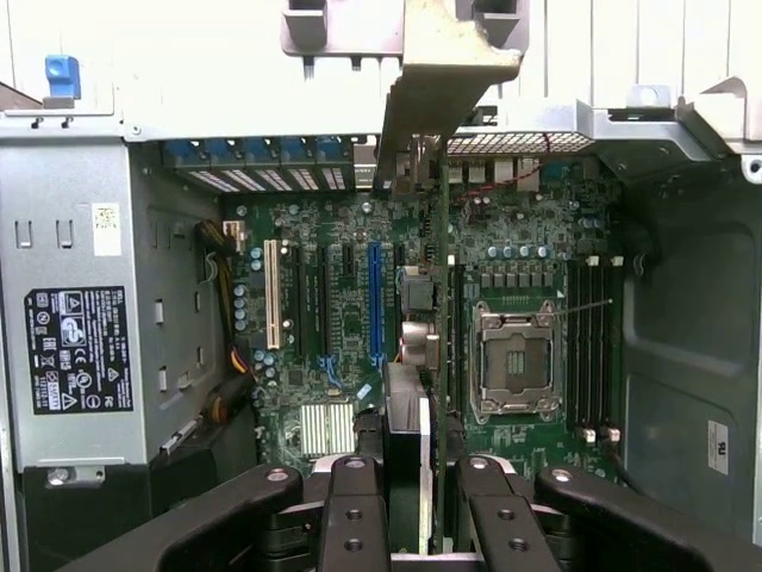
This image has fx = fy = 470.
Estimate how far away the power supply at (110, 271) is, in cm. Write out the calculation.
True size ≈ 16.3 cm
Edge pixels: (104, 139), (119, 463)
Size in pixels = √((119 − 104)² + (463 − 139)²) = 324 px
Distance from the camera = focal length × true size / size in pixels = 470 × 16.3 / 324 = 23.6 cm
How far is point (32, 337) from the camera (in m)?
0.233
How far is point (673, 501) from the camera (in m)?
0.330
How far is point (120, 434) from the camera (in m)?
0.238
